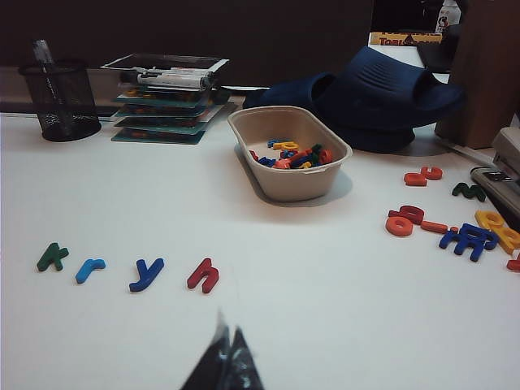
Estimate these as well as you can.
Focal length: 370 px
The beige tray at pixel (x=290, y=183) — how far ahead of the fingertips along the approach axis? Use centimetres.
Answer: about 26.3 cm
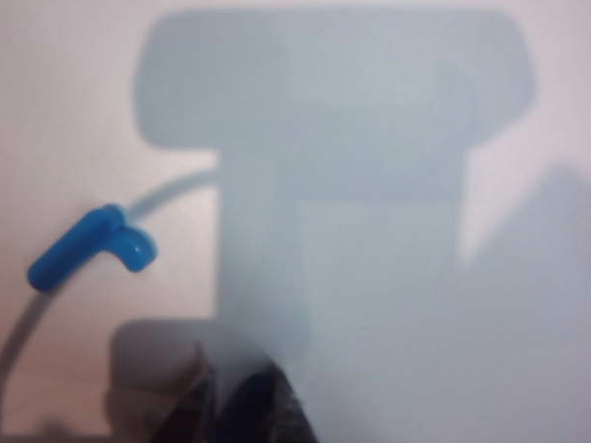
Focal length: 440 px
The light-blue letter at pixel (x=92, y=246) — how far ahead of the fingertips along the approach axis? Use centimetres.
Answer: about 1.2 cm
